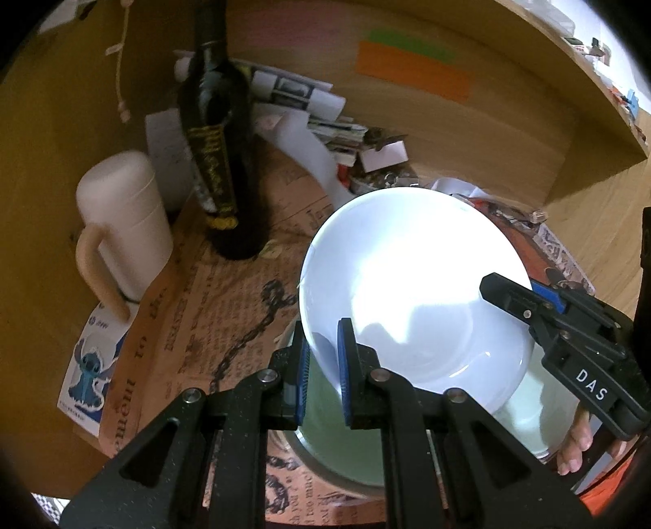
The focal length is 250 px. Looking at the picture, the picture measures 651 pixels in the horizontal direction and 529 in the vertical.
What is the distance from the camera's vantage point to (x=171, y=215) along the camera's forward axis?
27.8 centimetres

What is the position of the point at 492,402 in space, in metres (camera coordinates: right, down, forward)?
(0.094, 0.079, 0.101)

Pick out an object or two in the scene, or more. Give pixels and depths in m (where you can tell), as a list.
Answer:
- newspaper-covered counter [195,326]: 0.219 m
- pale green bowl [350,452]

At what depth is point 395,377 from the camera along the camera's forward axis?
7.4cm

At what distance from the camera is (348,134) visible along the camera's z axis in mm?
289

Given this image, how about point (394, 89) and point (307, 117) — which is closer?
point (307, 117)

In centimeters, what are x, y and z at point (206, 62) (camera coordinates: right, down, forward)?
(-9.9, -16.8, 14.3)

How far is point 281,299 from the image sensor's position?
243mm

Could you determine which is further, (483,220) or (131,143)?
(131,143)

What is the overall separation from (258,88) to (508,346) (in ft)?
1.101

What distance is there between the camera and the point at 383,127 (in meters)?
0.380

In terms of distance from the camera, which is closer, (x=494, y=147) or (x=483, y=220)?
(x=483, y=220)

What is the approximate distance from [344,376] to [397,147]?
35.0 cm

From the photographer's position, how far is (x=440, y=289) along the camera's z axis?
163mm

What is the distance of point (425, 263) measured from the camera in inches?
6.53

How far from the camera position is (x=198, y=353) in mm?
195

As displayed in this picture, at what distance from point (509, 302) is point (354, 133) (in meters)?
0.268

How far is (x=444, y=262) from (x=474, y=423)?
12.9 cm
